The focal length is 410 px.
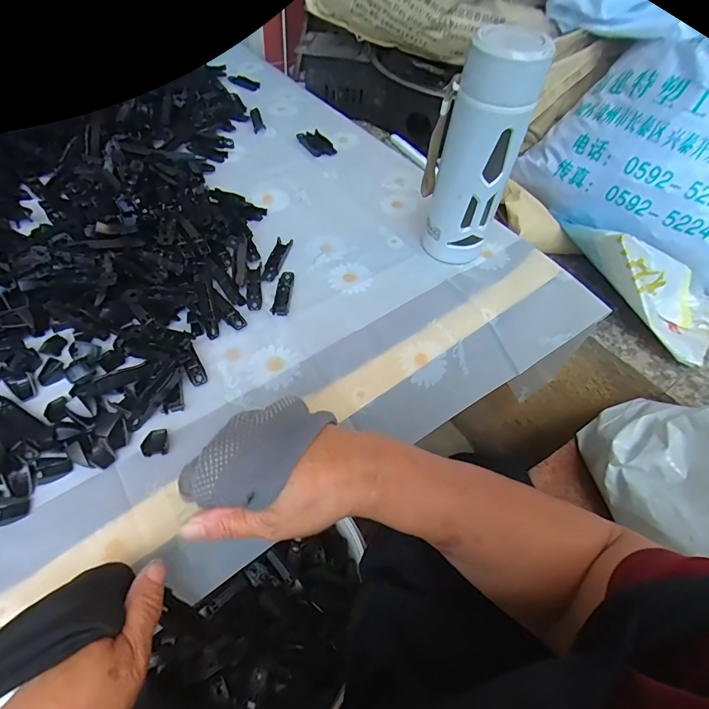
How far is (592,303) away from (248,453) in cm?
40.6

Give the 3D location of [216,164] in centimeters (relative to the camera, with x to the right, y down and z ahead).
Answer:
(-18.9, -26.1, 56.7)

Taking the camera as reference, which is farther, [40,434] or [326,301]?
[326,301]

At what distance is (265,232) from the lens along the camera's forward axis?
0.487 m

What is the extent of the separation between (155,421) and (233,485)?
142 mm

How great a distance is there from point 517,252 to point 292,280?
268 mm

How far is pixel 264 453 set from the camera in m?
0.254

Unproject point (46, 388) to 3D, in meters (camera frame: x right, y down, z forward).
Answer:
(-0.272, 0.030, 0.364)

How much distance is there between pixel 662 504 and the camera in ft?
1.272

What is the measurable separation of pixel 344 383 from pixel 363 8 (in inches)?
24.51

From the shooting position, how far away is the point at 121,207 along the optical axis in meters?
0.424

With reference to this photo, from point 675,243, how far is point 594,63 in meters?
0.329

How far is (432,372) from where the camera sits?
402 mm

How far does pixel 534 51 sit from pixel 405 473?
0.333 m

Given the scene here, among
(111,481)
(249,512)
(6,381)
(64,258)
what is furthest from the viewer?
(64,258)

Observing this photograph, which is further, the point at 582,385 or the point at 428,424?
the point at 582,385

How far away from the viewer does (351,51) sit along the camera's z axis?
768 mm

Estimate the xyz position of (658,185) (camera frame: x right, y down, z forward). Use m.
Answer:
(0.408, -0.227, 0.554)

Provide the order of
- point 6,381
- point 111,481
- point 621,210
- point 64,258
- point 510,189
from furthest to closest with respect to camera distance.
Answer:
point 510,189
point 621,210
point 64,258
point 6,381
point 111,481

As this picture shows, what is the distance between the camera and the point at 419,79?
77.2 centimetres

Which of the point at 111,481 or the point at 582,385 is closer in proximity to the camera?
the point at 111,481

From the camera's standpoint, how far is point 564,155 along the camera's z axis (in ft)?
2.008

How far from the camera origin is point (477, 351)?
420 millimetres
